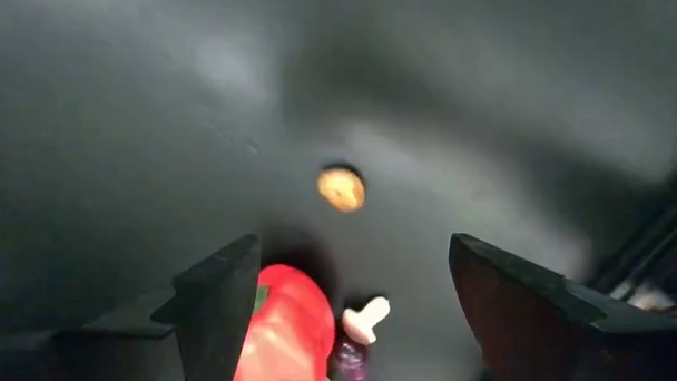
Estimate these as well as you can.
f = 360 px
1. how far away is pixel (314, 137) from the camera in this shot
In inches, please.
Approximately 9.4 in.
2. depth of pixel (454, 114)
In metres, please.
0.230 m.
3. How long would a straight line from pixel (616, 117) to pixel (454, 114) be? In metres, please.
Straight line: 0.099 m.
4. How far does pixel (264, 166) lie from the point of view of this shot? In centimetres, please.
The depth is 24.7 cm.
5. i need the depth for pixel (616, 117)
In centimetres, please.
22.7 cm.
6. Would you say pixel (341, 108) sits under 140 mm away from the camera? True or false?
False
